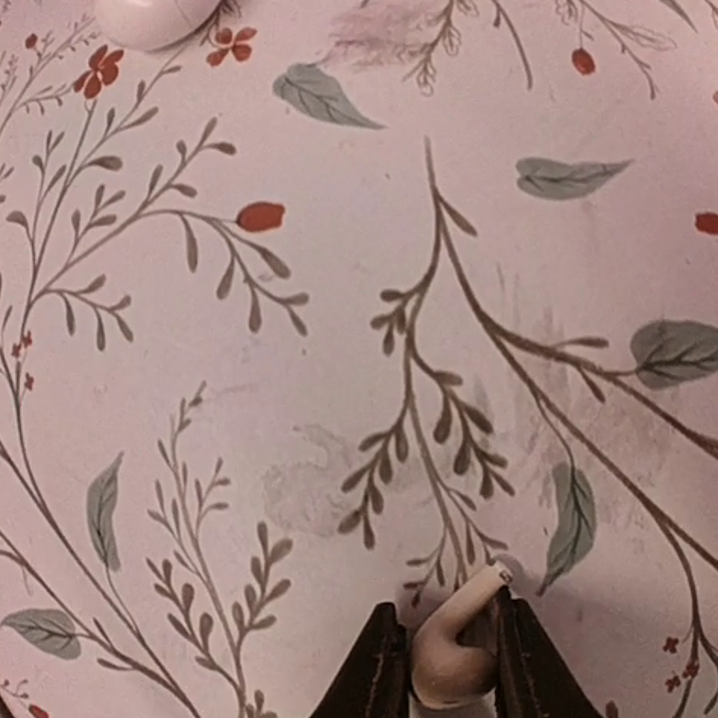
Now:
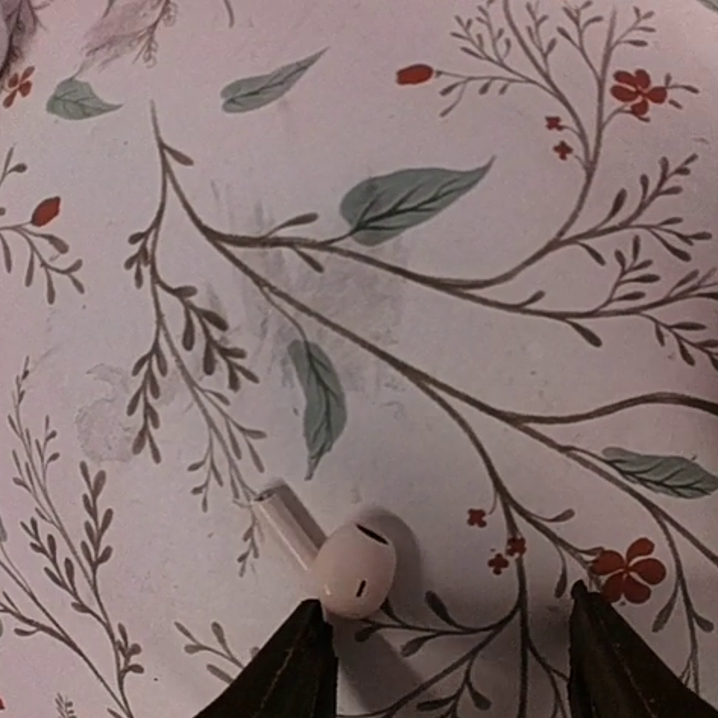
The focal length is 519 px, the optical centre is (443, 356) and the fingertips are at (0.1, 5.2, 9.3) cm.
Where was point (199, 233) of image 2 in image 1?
[475, 318]
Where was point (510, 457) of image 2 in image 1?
[712, 598]
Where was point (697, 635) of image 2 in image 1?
out of view
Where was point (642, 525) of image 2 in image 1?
out of view
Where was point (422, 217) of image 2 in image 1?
[700, 374]
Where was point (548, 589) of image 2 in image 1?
[701, 707]
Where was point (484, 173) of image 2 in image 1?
out of view
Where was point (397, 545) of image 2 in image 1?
[598, 660]
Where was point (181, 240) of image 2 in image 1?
[451, 319]
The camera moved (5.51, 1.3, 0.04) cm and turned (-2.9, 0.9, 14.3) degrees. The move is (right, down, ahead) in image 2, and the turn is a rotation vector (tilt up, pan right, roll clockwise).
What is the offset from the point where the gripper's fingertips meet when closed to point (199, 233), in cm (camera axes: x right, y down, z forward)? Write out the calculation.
Same point in image 1: (475, 318)
Lens distortion: too large to triangulate
Estimated depth: about 10.2 cm
Right of the camera: about -5.3 cm
Down from the camera: about -2.7 cm
Offset = (right, down, depth) - fingertips = (-5.3, -2.7, 10.2) - (0.1, 5.2, 9.3) = (-5.4, -7.9, 0.9) cm
Between the fingers? no
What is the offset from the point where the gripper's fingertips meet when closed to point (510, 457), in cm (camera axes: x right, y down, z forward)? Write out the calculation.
Same point in image 1: (712, 598)
Lens distortion: too large to triangulate
Estimated depth: about 9.7 cm
Right of the camera = (x - centre x) * depth / focal length = (510 - 443) * 9.7 / 519 = 1.3 cm
Down from the camera = (y - centre y) * depth / focal length = (457 - 356) * 9.7 / 519 = 1.9 cm
Offset = (right, down, depth) - fingertips = (1.3, 1.9, 9.7) - (0.1, 5.2, 9.3) = (1.2, -3.3, 0.4) cm
Between the fingers? no
